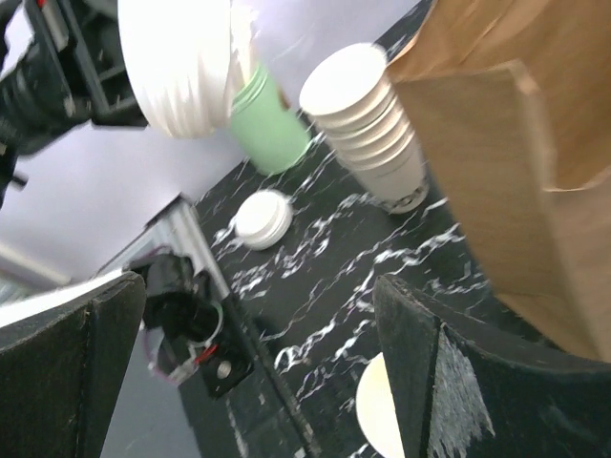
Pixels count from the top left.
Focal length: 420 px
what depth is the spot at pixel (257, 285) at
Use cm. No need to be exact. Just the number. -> 58
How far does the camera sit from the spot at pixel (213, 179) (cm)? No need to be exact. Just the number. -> 78
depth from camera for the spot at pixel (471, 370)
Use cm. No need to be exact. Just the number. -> 8
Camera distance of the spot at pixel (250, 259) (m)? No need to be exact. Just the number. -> 0.61
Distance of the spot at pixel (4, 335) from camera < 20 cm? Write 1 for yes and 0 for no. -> 1
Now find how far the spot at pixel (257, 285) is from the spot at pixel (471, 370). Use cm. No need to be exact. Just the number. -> 51
